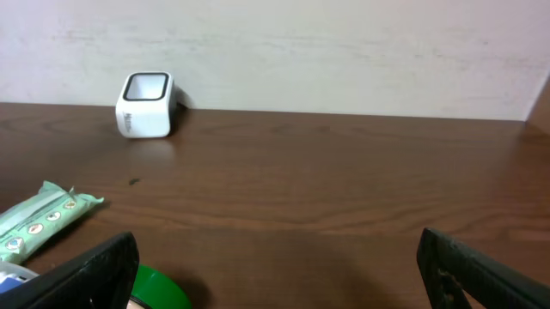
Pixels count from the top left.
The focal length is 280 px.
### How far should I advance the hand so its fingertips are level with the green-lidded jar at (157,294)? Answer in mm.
60 mm

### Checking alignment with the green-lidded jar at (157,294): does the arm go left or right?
left

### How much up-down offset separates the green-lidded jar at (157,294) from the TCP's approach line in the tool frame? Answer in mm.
down: 96 mm

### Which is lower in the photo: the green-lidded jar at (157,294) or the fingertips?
the green-lidded jar at (157,294)

